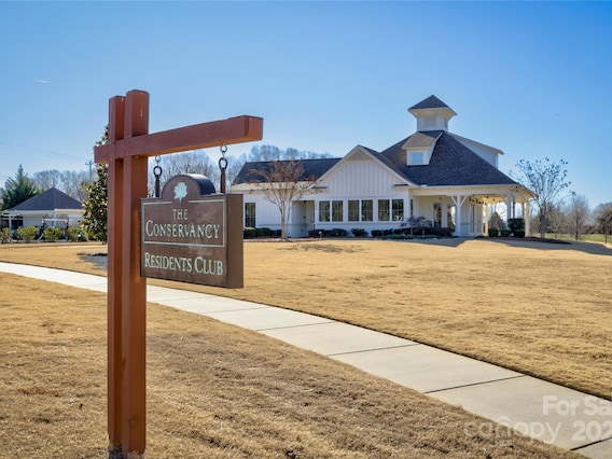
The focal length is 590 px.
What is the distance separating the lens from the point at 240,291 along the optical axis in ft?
39.2

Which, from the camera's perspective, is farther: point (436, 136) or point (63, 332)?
point (436, 136)

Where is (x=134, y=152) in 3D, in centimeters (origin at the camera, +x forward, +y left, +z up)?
(409, 120, 54)

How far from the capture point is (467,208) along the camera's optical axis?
36.9 m

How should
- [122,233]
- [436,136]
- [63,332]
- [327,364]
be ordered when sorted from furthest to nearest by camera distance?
[436,136] > [63,332] > [327,364] > [122,233]

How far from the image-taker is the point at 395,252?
21.5 meters

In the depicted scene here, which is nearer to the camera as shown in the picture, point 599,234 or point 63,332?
point 63,332

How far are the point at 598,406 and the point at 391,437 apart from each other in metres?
2.03

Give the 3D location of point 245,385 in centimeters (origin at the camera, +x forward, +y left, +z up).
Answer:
(544, 56, -144)

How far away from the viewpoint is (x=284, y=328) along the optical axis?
27.0ft

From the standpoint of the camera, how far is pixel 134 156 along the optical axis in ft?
13.6

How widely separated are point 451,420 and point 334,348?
2564mm

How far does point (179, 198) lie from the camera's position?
3.90 m

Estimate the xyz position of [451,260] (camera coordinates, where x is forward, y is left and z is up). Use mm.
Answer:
(18022, -4496, -945)

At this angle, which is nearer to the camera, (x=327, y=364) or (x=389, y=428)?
(x=389, y=428)

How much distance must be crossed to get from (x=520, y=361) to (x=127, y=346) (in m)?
4.27

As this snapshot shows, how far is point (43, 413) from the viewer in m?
4.68

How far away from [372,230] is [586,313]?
2594cm

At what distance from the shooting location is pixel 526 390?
5.45m

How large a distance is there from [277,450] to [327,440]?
0.39 m

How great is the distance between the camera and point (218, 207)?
3642mm

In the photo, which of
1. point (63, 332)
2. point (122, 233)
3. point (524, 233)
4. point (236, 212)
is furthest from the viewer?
point (524, 233)

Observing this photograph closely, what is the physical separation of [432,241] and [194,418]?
79.9 feet
